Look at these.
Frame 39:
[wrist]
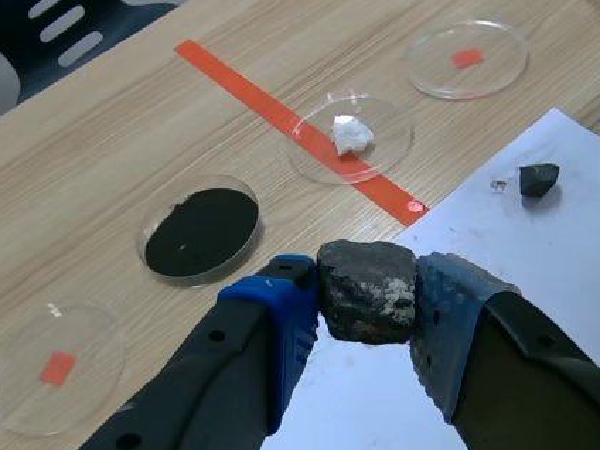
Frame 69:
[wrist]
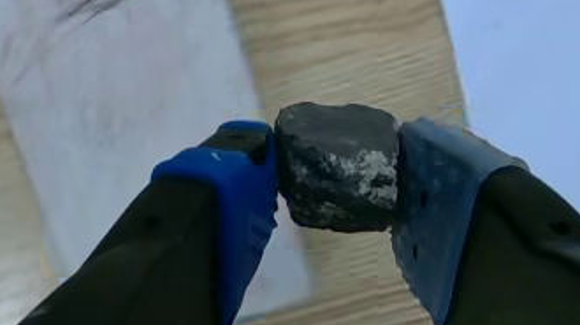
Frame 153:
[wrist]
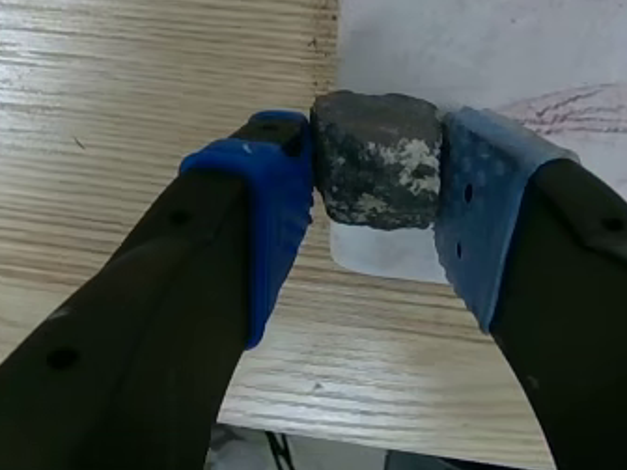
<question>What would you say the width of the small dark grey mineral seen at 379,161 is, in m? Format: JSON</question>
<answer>{"answer_m": 0.023}</answer>
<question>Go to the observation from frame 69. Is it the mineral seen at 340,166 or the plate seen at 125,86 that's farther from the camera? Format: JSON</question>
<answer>{"answer": "plate"}</answer>
